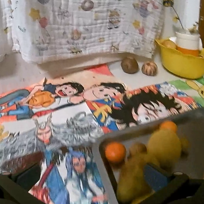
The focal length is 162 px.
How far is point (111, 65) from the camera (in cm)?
51.3
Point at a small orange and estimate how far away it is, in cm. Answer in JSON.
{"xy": [115, 151], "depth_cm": 24.8}
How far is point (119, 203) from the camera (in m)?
0.194
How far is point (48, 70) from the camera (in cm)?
42.5
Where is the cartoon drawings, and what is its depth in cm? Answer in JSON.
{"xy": [51, 130], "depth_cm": 32.1}
